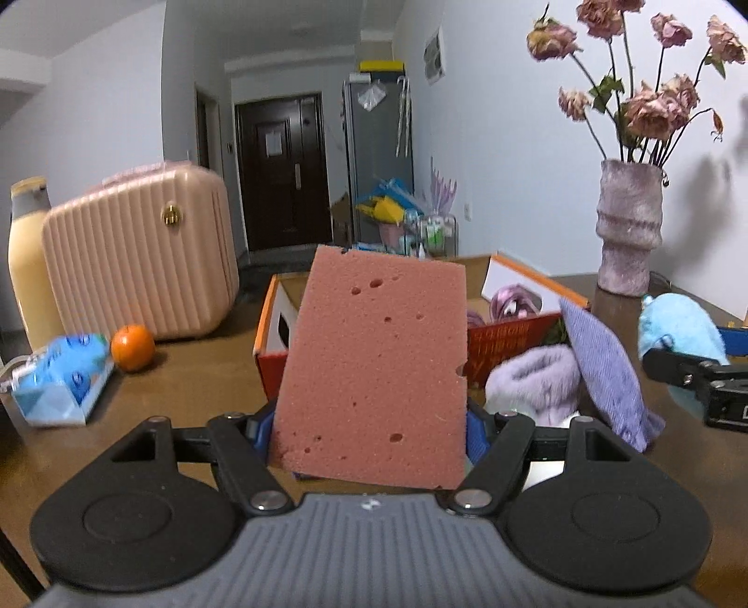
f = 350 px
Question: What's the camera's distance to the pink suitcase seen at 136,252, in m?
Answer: Its depth is about 0.383 meters.

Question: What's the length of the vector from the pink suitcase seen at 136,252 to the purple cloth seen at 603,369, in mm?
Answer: My estimate is 527 millimeters.

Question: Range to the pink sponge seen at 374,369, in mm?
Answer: Close to 125 millimeters.

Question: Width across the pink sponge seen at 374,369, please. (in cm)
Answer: Just about 6.6 centimeters.

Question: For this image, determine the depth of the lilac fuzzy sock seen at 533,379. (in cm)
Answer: Close to 23.5 centimeters.

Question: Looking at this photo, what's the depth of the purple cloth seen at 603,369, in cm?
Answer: Roughly 21.9 centimeters from the viewpoint.

